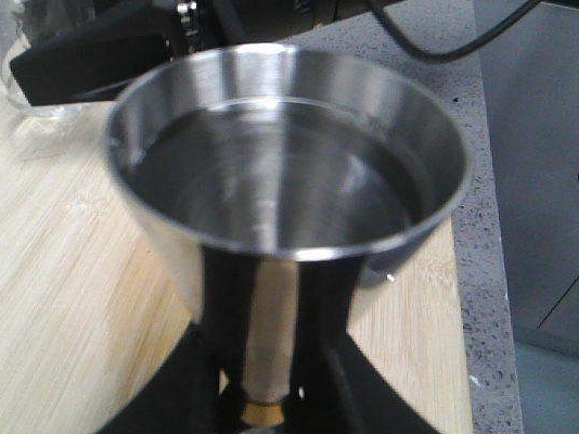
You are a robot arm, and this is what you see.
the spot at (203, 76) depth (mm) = 107
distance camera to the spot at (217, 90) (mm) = 110
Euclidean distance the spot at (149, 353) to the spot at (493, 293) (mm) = 163
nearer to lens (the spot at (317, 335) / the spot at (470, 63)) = spot at (317, 335)
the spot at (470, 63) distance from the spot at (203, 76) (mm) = 370
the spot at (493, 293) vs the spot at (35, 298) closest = spot at (35, 298)
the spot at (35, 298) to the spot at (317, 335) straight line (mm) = 157
